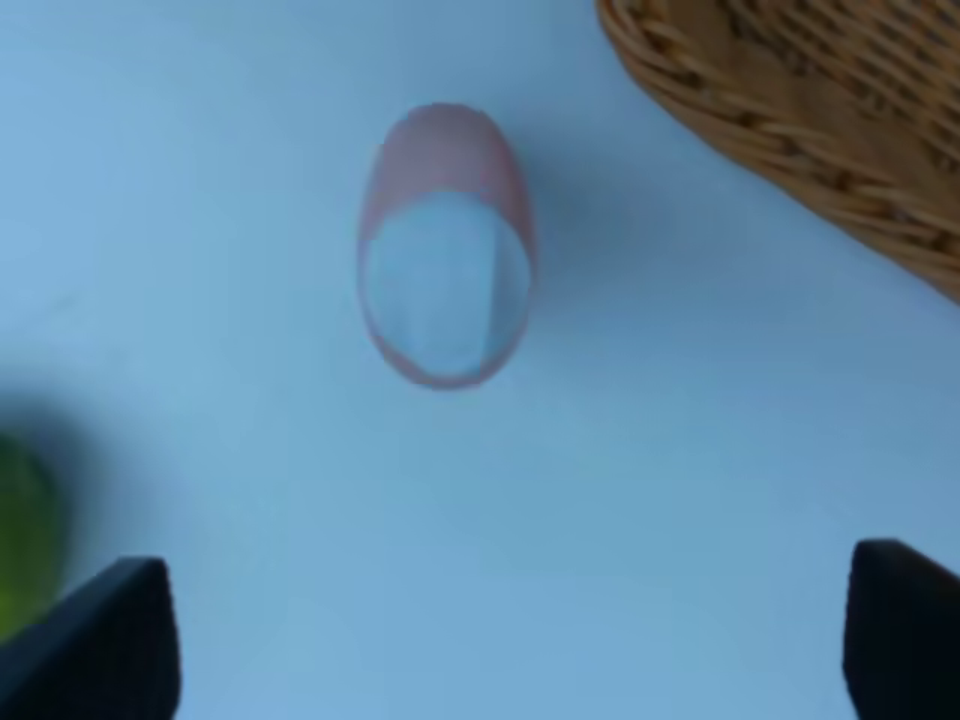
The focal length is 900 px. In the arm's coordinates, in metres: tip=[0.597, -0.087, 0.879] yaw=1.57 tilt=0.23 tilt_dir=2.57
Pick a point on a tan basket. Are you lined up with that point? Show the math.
Tan basket: pixel (831, 96)
Where the gripper would land: (429, 369)
Gap right in the picture ≈ 0.120 m
Gap up in the picture ≈ 0.078 m
Picture right, in the arm's axes = (cos(yaw), sin(yaw)) = (cos(1.57), sin(1.57)) = (0.001, 1.000)
Picture up, in the arm's axes = (-sin(yaw), cos(yaw)) = (-1.000, 0.001)
Move = gap right · picture right + gap up · picture up = 0.120 · (0.001, 1.000) + 0.078 · (-1.000, 0.001) = (-0.078, 0.120) m
New position = tip + move = (0.597, -0.087) + (-0.078, 0.120) = (0.519, 0.033) m
Distance to move = √((-0.078)² + 0.120²) = 0.143 m
Lined up (within 0.02 m)? 0.143 ≥ 0.02, so no
